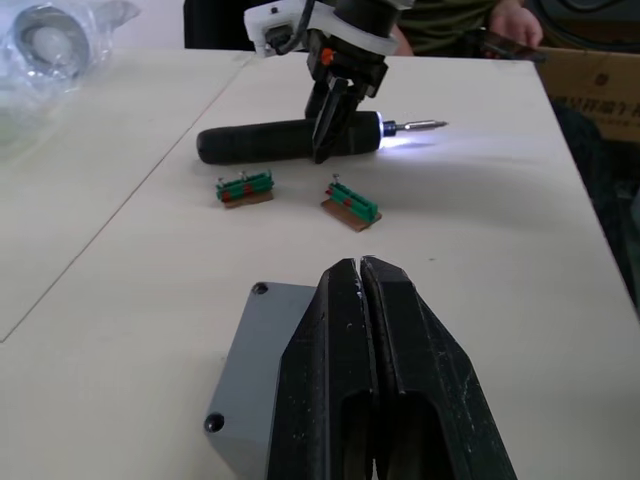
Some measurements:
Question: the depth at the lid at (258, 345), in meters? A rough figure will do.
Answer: Approx. 0.18 m.

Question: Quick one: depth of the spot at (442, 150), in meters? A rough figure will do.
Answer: Approx. 0.38 m.

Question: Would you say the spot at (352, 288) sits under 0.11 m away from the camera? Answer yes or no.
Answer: Yes.

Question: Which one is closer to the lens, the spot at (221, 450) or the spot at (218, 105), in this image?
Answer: The spot at (221, 450).

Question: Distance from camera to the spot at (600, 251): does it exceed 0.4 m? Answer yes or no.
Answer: No.

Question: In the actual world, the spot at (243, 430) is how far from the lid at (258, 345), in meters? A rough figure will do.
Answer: Approx. 0.04 m.

